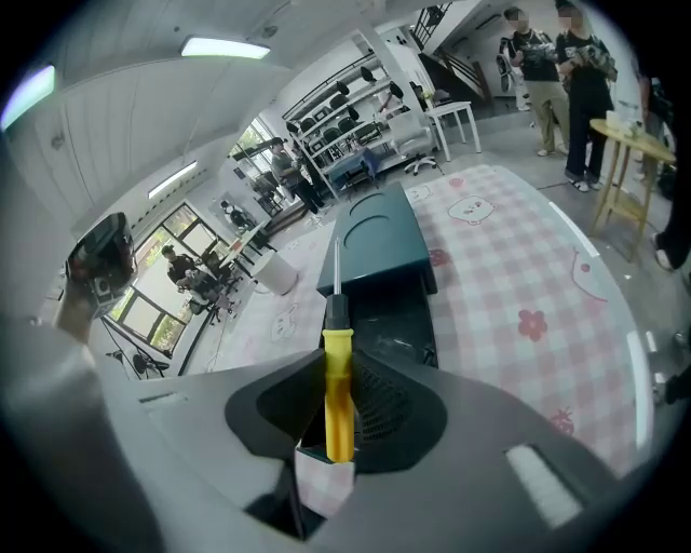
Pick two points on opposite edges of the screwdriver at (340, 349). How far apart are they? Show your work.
Real span ≈ 1.6 cm
Edge pixels: (325, 350), (351, 349)
Span in pixels = √((351 − 325)² + (350 − 349)²) = 26 px
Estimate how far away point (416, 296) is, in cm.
19.5
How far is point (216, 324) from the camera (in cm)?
315.5
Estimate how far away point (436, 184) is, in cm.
33.9
